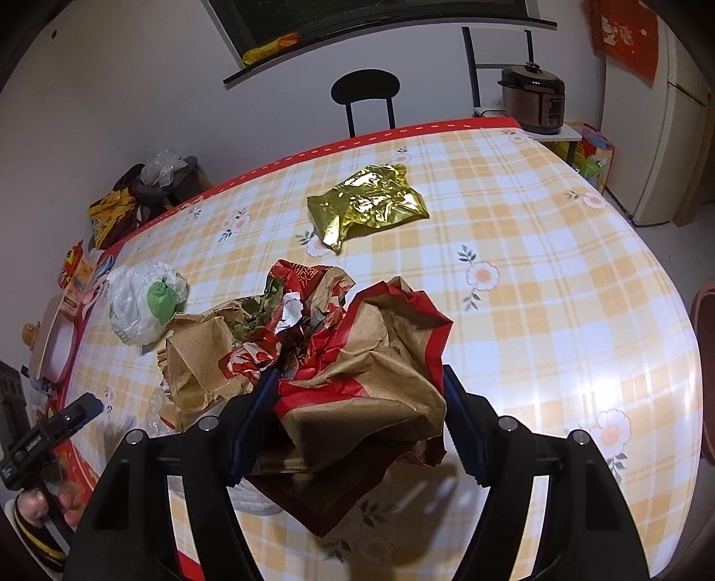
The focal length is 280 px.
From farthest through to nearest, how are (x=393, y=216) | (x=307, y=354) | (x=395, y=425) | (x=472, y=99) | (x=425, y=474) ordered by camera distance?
(x=472, y=99) → (x=393, y=216) → (x=425, y=474) → (x=307, y=354) → (x=395, y=425)

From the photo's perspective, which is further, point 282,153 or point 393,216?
point 282,153

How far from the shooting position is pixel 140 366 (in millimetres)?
311

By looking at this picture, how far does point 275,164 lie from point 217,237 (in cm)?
19.3

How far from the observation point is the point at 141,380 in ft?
0.970

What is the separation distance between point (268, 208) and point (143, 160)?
52.94 inches

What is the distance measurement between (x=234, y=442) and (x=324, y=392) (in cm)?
3.8

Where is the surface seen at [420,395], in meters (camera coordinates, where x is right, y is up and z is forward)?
(0.024, -0.036, 0.094)

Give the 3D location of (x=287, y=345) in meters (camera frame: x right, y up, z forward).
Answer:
(-0.030, -0.021, 0.119)

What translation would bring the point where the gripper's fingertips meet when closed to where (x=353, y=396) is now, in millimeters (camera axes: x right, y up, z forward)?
(-2, 1, -35)

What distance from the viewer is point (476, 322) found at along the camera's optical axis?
20.7 cm

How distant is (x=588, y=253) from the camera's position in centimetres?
18.6

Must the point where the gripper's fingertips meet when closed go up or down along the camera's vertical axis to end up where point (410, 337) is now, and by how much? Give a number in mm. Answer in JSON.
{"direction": "up", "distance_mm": 21}

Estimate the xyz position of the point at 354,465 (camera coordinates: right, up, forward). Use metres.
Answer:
(0.000, -0.064, 0.091)

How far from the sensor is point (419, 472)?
0.162 metres

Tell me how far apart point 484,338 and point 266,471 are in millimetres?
179

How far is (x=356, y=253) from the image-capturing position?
0.286 m

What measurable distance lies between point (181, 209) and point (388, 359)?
2.185 feet

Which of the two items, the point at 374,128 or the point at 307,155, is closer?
the point at 307,155

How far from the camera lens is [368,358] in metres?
0.100

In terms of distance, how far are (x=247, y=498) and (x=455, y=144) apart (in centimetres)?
48.5

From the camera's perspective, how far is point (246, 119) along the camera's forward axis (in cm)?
99.4

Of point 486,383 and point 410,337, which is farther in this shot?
point 486,383

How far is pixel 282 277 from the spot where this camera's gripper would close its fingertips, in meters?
0.065

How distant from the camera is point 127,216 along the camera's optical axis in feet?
2.572

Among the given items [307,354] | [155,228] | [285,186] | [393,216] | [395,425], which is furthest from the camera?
[155,228]

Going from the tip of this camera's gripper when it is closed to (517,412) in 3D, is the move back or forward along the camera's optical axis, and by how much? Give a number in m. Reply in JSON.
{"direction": "forward", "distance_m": 0.031}
